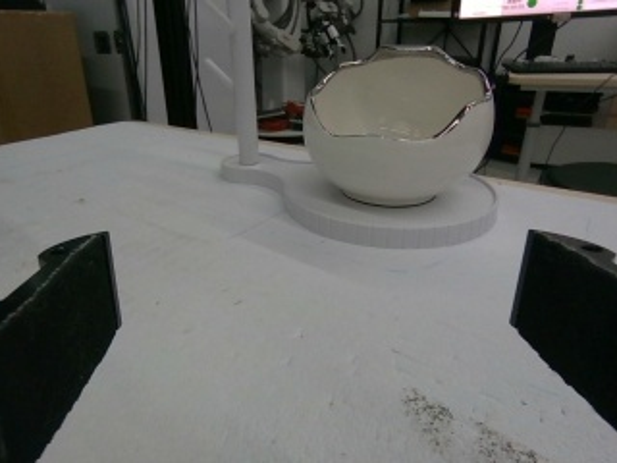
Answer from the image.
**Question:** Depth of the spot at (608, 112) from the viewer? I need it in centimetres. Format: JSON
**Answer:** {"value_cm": 219.7}

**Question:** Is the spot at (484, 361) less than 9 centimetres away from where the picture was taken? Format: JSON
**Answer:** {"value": false}

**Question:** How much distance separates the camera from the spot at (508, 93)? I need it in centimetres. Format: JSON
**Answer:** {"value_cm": 202.7}

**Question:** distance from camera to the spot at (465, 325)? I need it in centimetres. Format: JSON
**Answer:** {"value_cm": 20.9}

